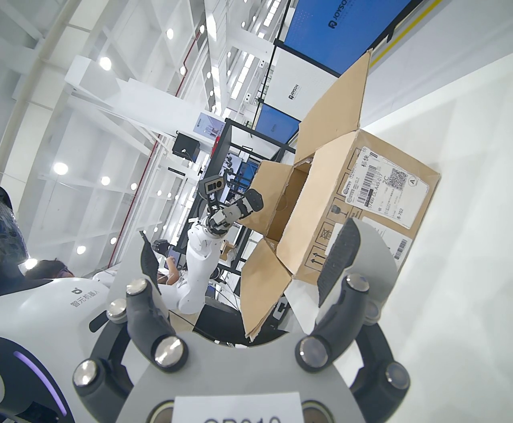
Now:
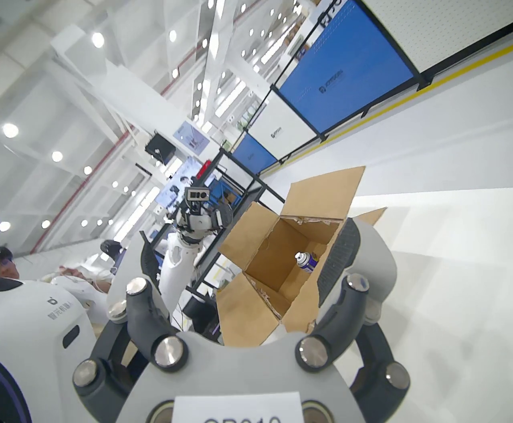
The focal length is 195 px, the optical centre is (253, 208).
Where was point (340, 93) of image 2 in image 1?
[355, 23]
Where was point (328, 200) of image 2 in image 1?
[335, 117]
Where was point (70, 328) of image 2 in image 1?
[96, 313]
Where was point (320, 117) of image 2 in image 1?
[339, 57]
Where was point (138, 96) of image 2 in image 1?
[154, 103]
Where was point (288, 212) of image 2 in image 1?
[300, 156]
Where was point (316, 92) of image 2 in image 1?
[326, 30]
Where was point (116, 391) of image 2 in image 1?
on the gripper
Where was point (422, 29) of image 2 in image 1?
out of view
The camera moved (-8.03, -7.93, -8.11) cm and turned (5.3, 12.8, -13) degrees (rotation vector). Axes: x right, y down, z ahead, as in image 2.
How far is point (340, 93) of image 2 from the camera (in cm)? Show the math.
In image 1: (355, 23)
Lens distortion: too large to triangulate
Depth by eye ≈ 236.9 cm
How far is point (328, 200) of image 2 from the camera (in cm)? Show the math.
In image 1: (335, 117)
Lens distortion: small
Corrected for the turn = (335, 117) rotated by (-5.3, -12.8, 13) degrees = (300, 157)
Parallax in y = 157 - 200 = -43 px
Pixels from centre = 157 - 208 = -51 px
Depth = (focal length · move down - pixels from centre · move ahead) / parallax = (195 · (-7.93) - (-51) · (-8.11)) / (-43) = (-1546.35 - 413.61) / (-43) = -1959.96 / (-43) = 45.6 cm
